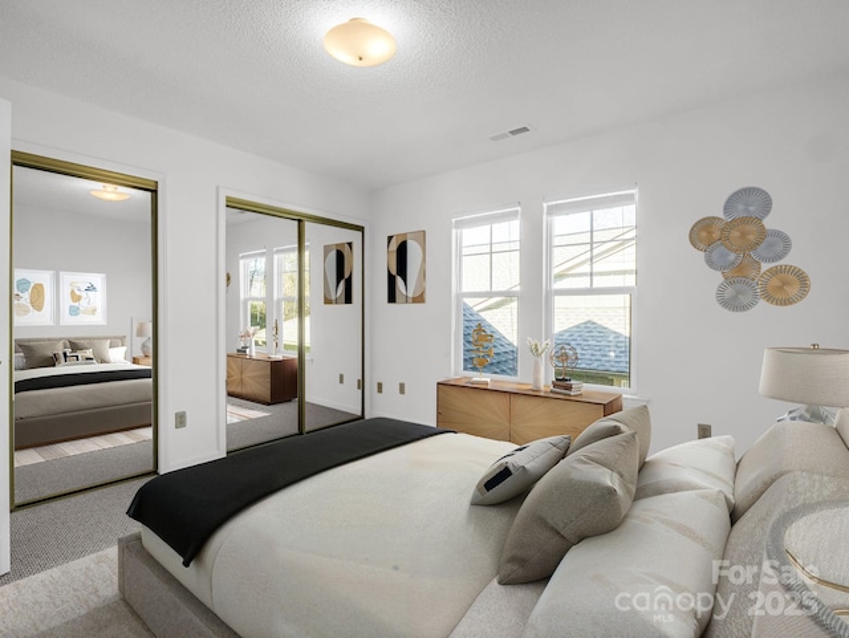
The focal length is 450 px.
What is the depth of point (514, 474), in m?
1.562
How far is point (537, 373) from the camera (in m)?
3.596
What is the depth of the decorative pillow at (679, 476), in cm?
147.5
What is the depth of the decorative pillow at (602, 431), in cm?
163.3
